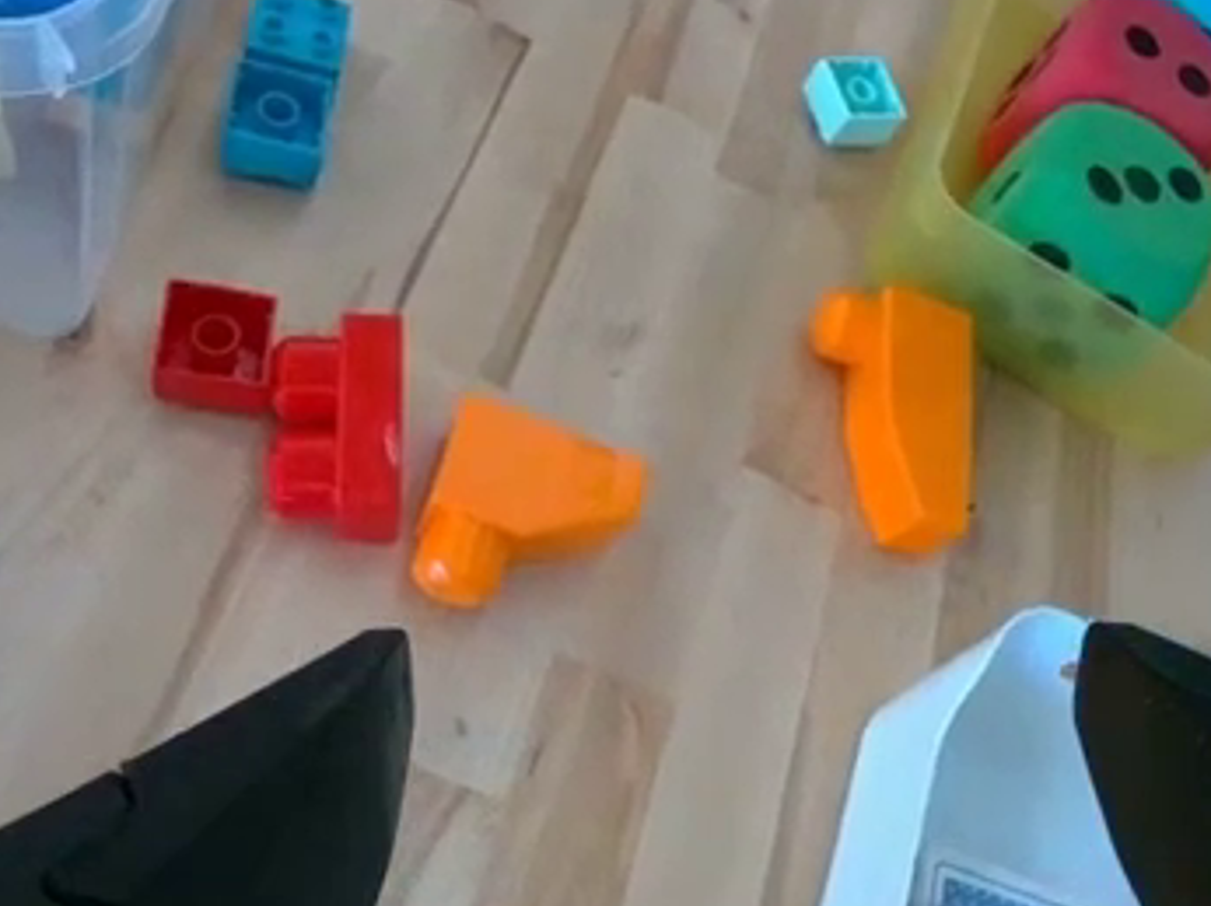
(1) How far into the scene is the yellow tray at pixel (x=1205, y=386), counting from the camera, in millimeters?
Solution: Around 441 millimeters.
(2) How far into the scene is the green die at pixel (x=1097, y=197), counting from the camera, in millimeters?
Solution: Around 419 millimeters.
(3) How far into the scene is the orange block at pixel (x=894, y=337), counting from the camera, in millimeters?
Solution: Around 422 millimeters.
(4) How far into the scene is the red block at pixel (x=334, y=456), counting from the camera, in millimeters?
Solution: Around 330 millimeters.
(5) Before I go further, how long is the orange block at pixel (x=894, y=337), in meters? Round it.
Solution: Around 0.10 meters.
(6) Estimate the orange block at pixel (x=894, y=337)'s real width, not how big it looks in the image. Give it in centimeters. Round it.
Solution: Around 5 centimeters.
